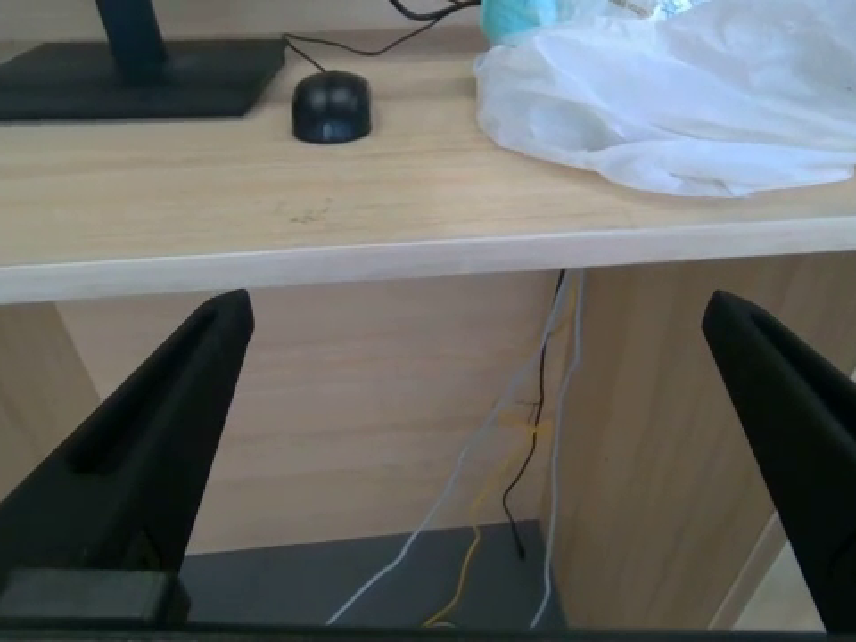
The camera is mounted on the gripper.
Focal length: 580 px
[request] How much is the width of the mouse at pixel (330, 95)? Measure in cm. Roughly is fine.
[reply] About 5 cm
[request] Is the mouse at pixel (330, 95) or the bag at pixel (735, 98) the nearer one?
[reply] The bag
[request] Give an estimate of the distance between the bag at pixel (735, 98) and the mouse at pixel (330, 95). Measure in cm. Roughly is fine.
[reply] About 23 cm
